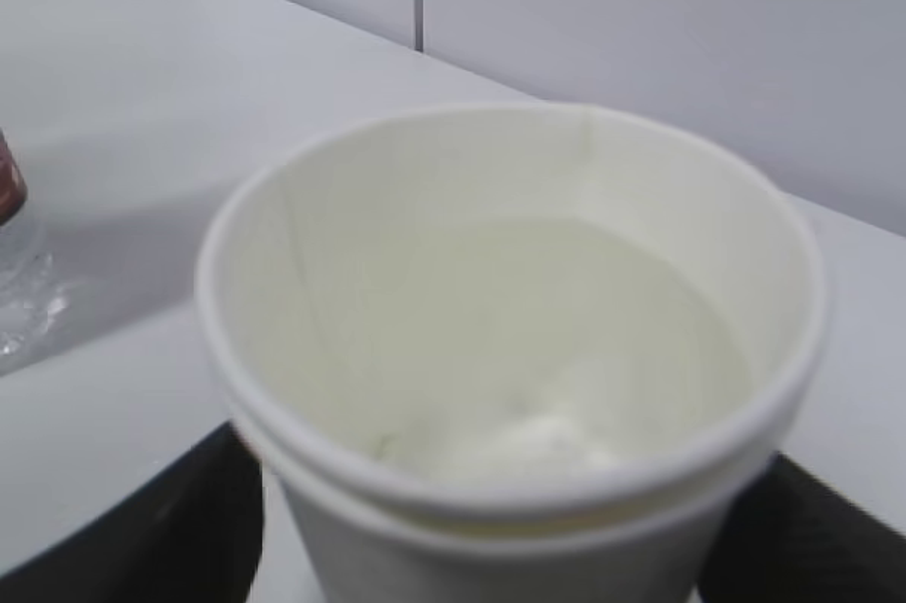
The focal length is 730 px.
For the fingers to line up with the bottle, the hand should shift 12.3 centimetres to the left.
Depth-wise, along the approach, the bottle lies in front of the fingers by 9.3 centimetres.
